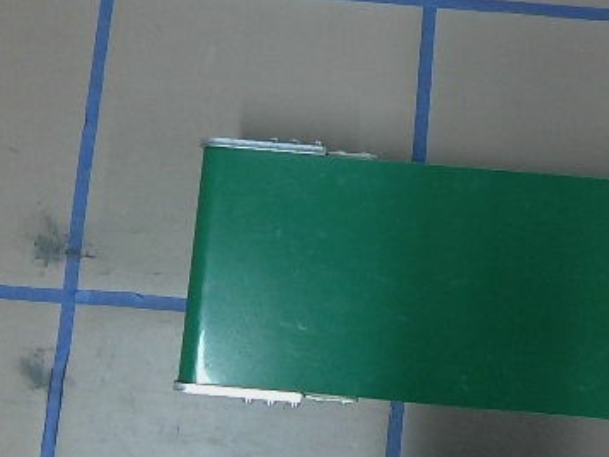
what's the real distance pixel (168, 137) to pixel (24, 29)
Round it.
Approx. 5 in.
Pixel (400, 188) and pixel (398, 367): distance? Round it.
Approx. 4 in.
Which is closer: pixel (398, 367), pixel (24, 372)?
Pixel (398, 367).
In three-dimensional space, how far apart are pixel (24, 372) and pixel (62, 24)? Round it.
Approx. 10 in.
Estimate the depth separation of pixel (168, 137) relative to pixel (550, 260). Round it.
Approx. 4 in.
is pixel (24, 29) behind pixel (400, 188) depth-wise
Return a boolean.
True
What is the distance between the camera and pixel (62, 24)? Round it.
Approx. 24 in.
